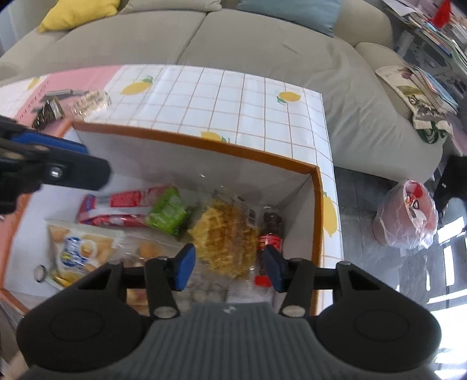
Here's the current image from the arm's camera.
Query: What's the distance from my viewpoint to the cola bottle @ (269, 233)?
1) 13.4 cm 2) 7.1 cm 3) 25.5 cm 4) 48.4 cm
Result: 3
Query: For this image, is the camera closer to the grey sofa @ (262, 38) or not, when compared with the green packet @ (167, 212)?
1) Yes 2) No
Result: 2
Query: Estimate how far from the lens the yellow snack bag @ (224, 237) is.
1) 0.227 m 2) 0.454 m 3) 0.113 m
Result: 1
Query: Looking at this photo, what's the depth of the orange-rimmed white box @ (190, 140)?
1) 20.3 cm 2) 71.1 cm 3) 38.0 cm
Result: 1
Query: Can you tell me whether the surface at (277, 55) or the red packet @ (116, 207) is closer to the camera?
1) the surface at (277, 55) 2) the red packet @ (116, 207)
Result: 2
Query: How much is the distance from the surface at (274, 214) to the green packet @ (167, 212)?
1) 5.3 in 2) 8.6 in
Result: 1
